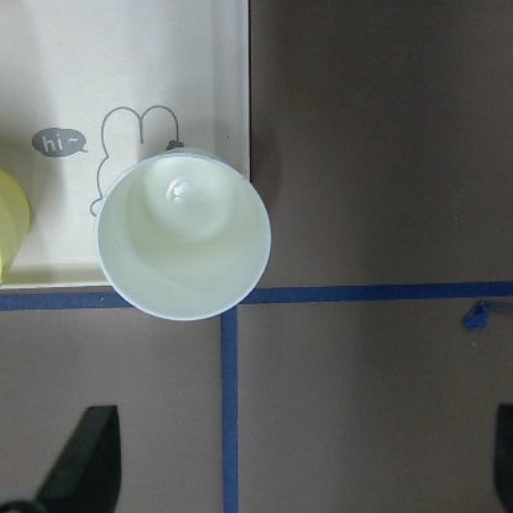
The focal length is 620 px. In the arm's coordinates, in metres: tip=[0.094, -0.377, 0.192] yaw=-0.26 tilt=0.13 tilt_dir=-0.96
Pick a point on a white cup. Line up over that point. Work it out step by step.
White cup: pixel (184, 226)
Where the gripper would land: (268, 274)
Offset right in the picture ≈ -0.040 m
Offset up in the picture ≈ 0.004 m
Picture right, in the arm's axes = (cos(yaw), sin(yaw)) = (cos(-0.26), sin(-0.26)) = (0.966, -0.257)
Picture up, in the arm's axes = (-sin(yaw), cos(yaw)) = (0.257, 0.966)
Move = offset right × picture right + offset up × picture up = -0.040 × (0.966, -0.257) + 0.004 × (0.257, 0.966) = (-0.038, 0.014) m
Target = tip + move = (0.094, -0.377) + (-0.038, 0.014) = (0.056, -0.363) m
Length of the move = √((-0.038)² + 0.014²) = 0.040 m
Lined up before the move (within 0.02 m)? 0.040 ≥ 0.02, so no
